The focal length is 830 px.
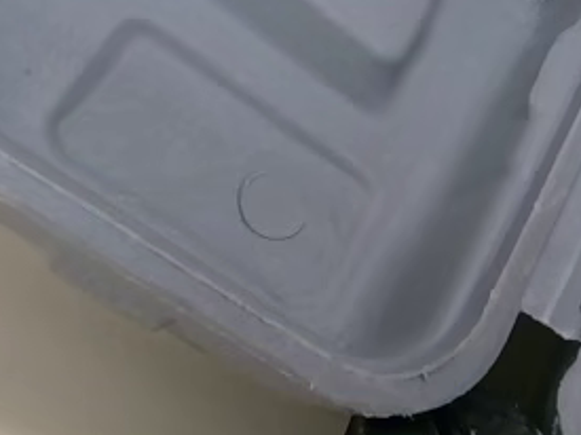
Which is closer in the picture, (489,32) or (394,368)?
(394,368)

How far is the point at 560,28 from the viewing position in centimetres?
10.6

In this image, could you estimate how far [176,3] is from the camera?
9.8 cm

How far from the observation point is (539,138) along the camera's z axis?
9.1cm

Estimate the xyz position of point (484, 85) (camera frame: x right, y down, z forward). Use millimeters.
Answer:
(24, -16, 105)

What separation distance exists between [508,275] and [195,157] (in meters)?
0.036

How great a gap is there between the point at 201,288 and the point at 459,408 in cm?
2.7

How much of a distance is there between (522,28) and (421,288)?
42 mm

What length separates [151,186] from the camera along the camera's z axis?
9.0cm

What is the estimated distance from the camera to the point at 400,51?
10.4cm

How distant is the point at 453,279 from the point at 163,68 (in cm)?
3.9

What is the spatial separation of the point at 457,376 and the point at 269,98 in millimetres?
39

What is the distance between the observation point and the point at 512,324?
0.080m

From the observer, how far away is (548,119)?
0.092 meters

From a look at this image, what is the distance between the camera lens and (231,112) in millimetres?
96

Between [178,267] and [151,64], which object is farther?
[151,64]

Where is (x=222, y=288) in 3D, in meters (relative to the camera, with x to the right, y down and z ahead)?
(-0.006, 0.006, 0.073)

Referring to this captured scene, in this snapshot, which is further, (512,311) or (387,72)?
(387,72)

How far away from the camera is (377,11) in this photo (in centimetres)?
10.4

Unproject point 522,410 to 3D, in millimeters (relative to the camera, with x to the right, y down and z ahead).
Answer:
(23, 19, 80)

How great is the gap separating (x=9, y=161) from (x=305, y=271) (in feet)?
0.111
